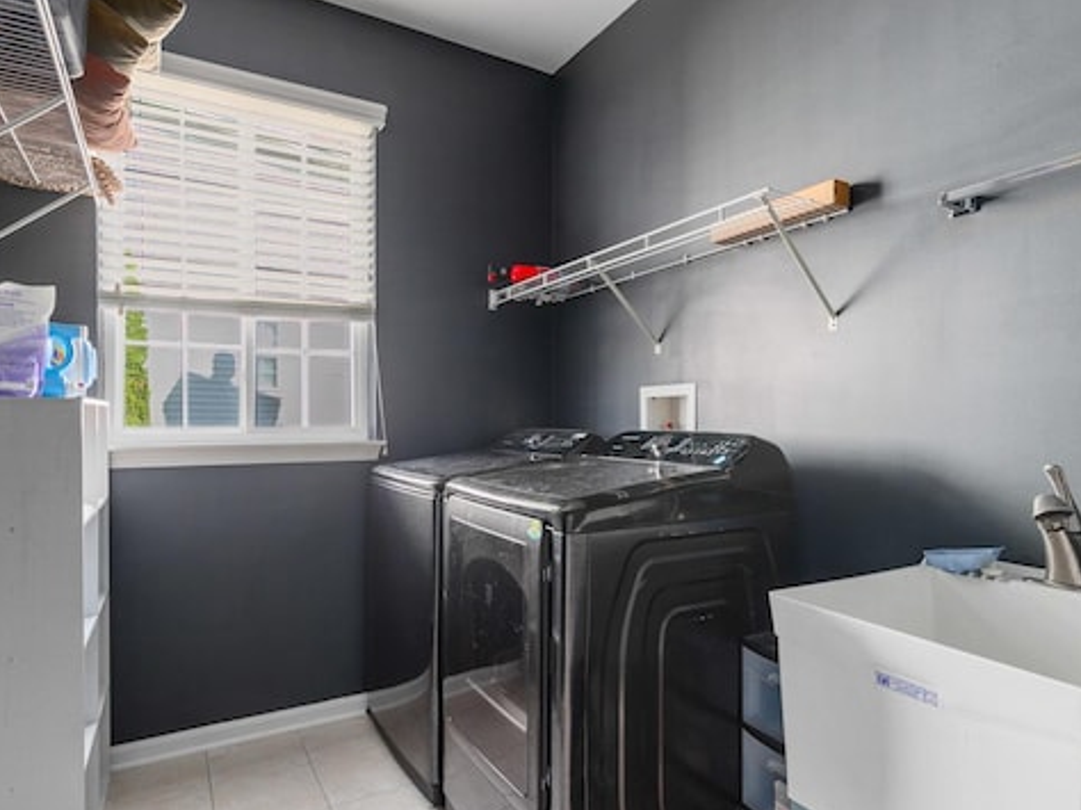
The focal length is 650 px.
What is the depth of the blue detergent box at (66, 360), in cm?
182.5
